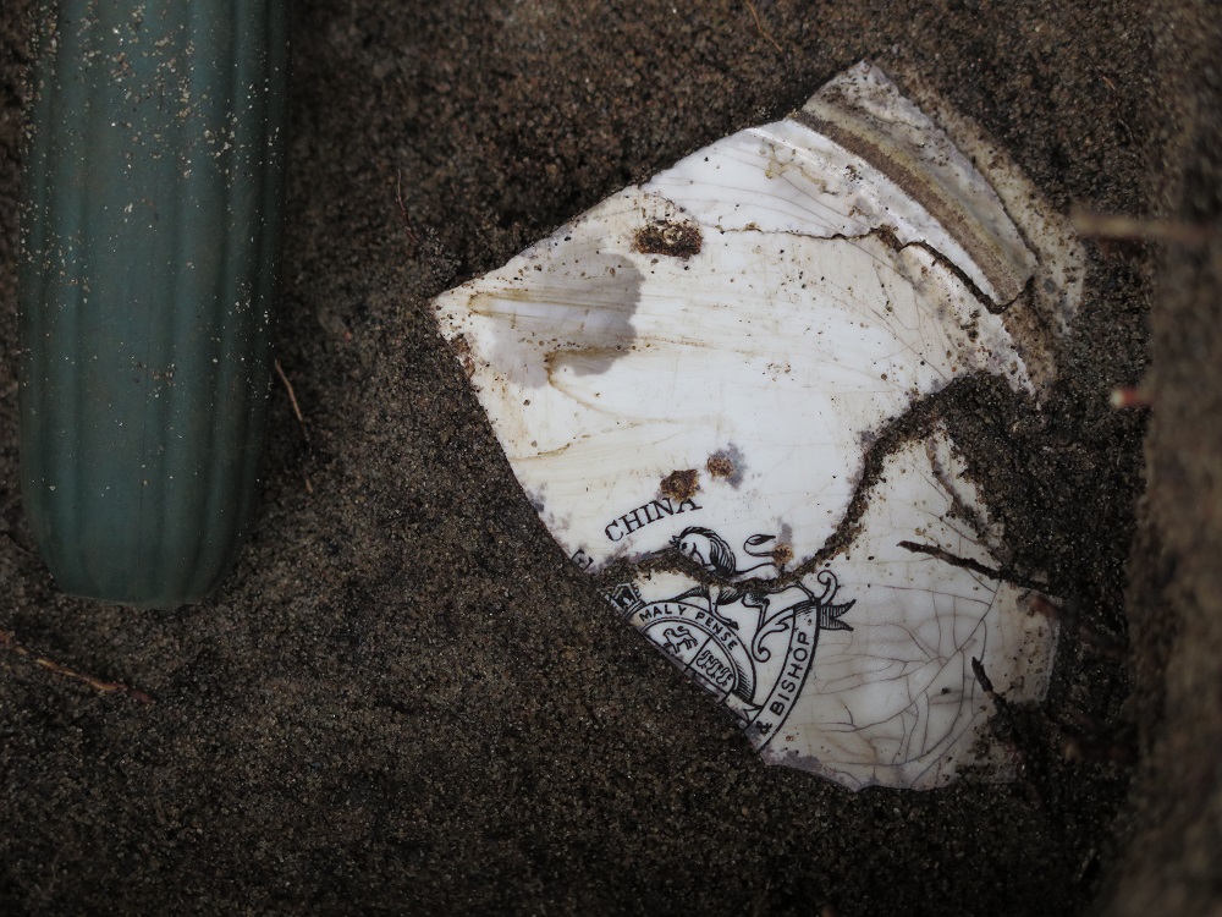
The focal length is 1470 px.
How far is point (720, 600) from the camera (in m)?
0.186
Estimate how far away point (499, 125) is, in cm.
19.0
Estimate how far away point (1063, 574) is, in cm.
18.5
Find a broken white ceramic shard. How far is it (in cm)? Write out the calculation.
Pixel: (777, 421)
Endpoints: (728, 137), (875, 783)
Size in the image = √((875 - 728)² + (783 - 137)²) = 663 px
Actual size ≈ 8.4 cm
Distance = focal length × actual size / size in the image = 1470 × 8.4 / 663 = 18.6 cm
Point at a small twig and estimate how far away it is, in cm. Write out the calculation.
Pixel: (1008, 732)
Endpoints: (974, 657), (1040, 808)
Size in the image = √((1040 - 974)² + (808 - 657)²) = 165 px
Actual size ≈ 2.1 cm
Distance = focal length × actual size / size in the image = 1470 × 2.1 / 165 = 18.7 cm
